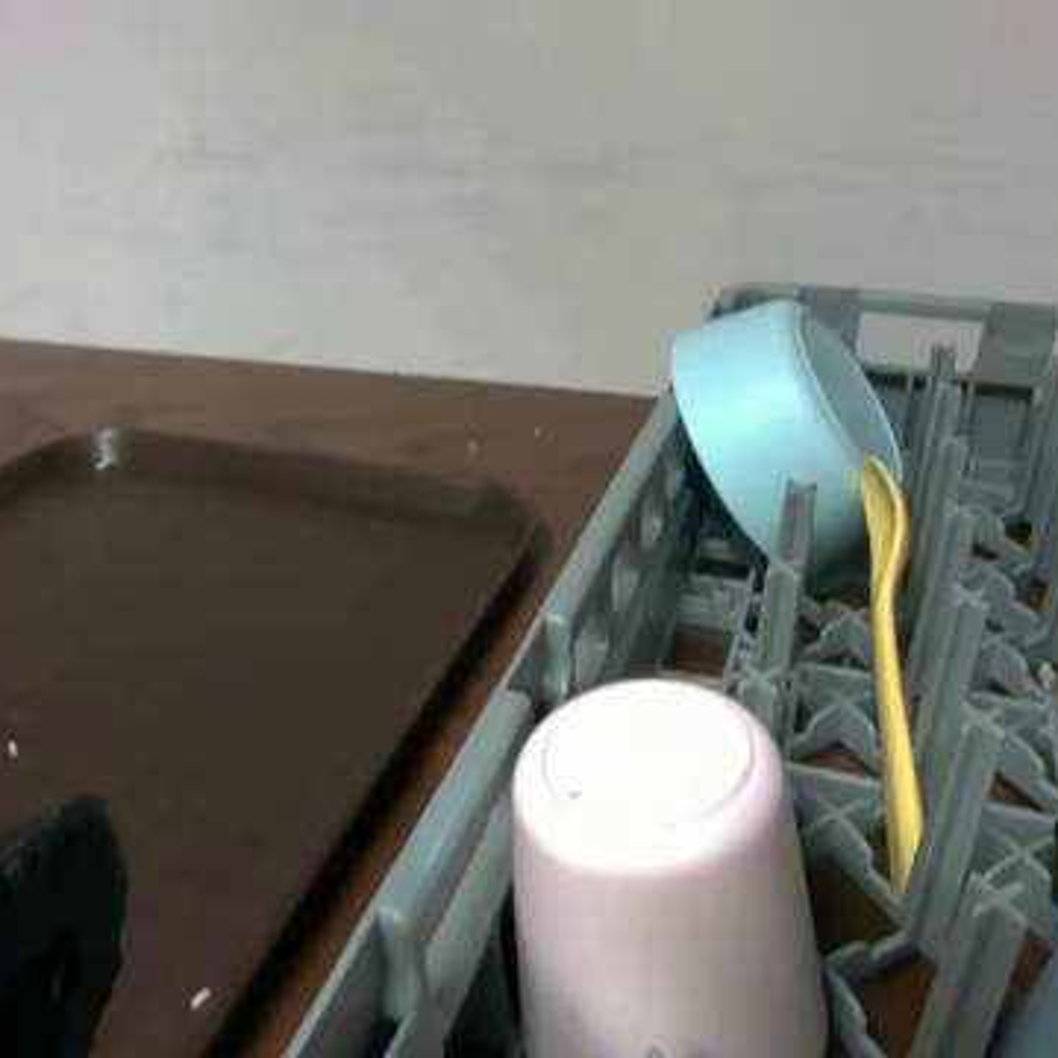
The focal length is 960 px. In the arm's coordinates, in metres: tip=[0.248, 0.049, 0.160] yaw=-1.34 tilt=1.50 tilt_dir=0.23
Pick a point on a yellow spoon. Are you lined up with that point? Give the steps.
Yellow spoon: pixel (886, 512)
Spot straight below the gripper: below the picture
Error right in the picture ~ 0.110 m
Error up in the picture ~ 0.240 m
Picture right, in the arm's axes = (cos(yaw), sin(yaw)) = (cos(-1.34), sin(-1.34)) = (0.229, -0.973)
Picture up, in the arm's axes = (-sin(yaw), cos(yaw)) = (0.973, 0.229)
Move = error right * picture right + error up * picture up = 0.110 * (0.229, -0.973) + 0.240 * (0.973, 0.229) = (0.259, -0.052) m
New position = tip + move = (0.248, 0.049) + (0.259, -0.052) = (0.507, -0.003) m
Length of the move = sqrt(0.259**2 + (-0.052)**2) = 0.264 m
Lined up (within 0.02 m)? 0.264 >= 0.02, so no
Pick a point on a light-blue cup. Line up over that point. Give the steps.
Light-blue cup: pixel (780, 409)
Spot straight below the gripper: below the picture
Error right in the picture ~ 0.074 m
Error up in the picture ~ 0.264 m
Picture right, in the arm's axes = (cos(yaw), sin(yaw)) = (cos(-1.34), sin(-1.34)) = (0.229, -0.973)
Picture up, in the arm's axes = (-sin(yaw), cos(yaw)) = (0.973, 0.229)
Move = error right * picture right + error up * picture up = 0.074 * (0.229, -0.973) + 0.264 * (0.973, 0.229) = (0.274, -0.012) m
New position = tip + move = (0.248, 0.049) + (0.274, -0.012) = (0.522, 0.037) m
Length of the move = sqrt(0.274**2 + (-0.012)**2) = 0.274 m
Lined up to begin with (within 0.02 m)? 0.274 >= 0.02, so no
